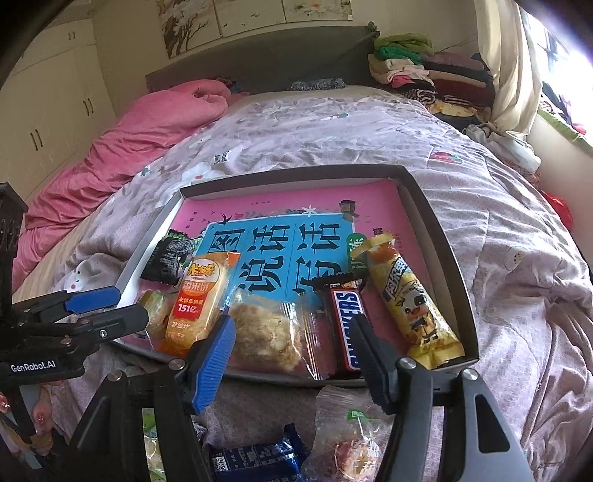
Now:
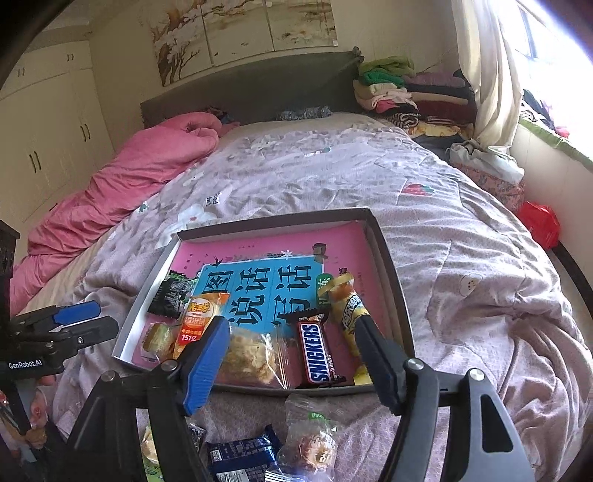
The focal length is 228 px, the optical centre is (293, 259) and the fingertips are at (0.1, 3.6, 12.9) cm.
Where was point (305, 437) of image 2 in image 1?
[341, 444]
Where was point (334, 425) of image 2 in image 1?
[377, 425]
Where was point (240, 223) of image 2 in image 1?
[253, 176]
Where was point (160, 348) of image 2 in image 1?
[151, 322]
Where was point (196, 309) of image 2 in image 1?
[197, 271]
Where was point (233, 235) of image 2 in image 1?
[244, 191]
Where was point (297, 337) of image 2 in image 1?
[330, 308]
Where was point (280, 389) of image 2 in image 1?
[309, 379]
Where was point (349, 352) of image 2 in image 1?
[395, 329]
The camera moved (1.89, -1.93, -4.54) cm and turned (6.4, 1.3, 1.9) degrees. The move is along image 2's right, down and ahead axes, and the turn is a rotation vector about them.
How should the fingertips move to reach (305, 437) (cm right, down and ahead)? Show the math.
In image 1: (341, 444)
Lens distortion: significant, but it mostly cancels in the depth
Without the rotation = (341, 444) rotated by (-6.4, -1.3, -1.9) degrees = (348, 488)
Parallax in y = 488 - 437 = 51 px
Pixels from centre = 488 - 259 = 229 px
Depth = (focal length * move down - pixels from centre * move ahead) / parallax = (228 * (-1.93) - 229 * (-4.54)) / 51 = (-440.04 - (-1039.66)) / 51 = 599.62 / 51 = 11.8 cm
Right of the camera ~ 0.8 cm
Down from the camera ~ 12.0 cm
From the fingertips = (right, down, depth) - fingertips = (0.8, 12.0, 11.8) - (0.1, 3.6, 12.9) = (0.7, 8.4, -1.1) cm
Between the fingers? no
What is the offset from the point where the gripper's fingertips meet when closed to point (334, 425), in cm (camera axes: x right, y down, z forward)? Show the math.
In image 1: (377, 425)
Lens distortion: too large to triangulate
Depth by eye ~ 13.6 cm
Right of the camera ~ 3.1 cm
Down from the camera ~ 12.5 cm
From the fingertips = (right, down, depth) - fingertips = (3.1, 12.5, 13.6) - (0.1, 3.6, 12.9) = (3.0, 8.9, 0.7) cm
Between the fingers? no
